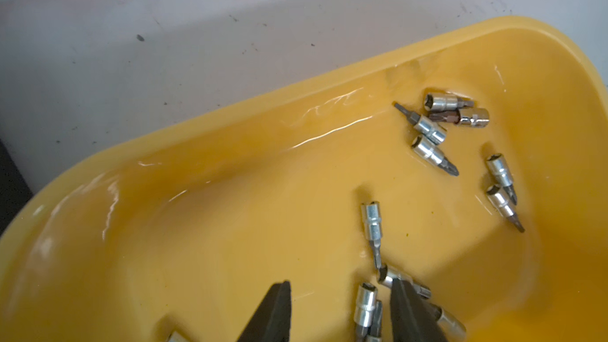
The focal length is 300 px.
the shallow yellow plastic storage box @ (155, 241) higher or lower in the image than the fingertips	higher
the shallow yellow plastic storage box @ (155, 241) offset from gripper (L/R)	0.087 m to the left
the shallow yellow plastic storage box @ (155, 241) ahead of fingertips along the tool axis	0.041 m
